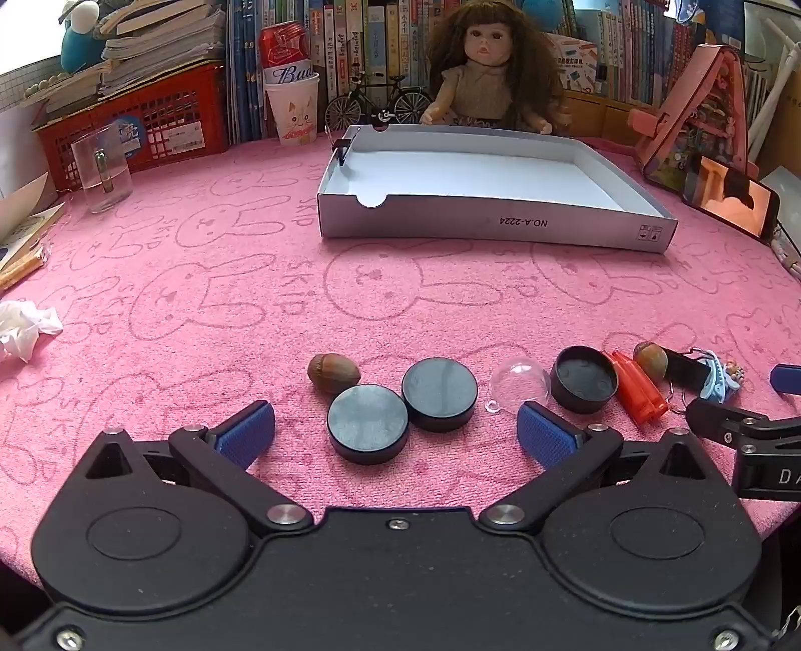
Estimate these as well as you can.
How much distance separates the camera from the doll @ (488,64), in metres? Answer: Its depth is about 0.409 metres.
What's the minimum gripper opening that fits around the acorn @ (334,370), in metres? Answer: I'd put it at 0.021 metres.
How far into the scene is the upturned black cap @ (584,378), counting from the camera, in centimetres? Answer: Its depth is about 16.3 centimetres.
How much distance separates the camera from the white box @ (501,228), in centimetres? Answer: Approximately 26.2 centimetres.
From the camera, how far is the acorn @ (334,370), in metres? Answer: Estimated at 0.160 metres.
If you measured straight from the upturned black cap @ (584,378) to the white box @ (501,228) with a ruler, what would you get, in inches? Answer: About 5.4 inches, straight-line.
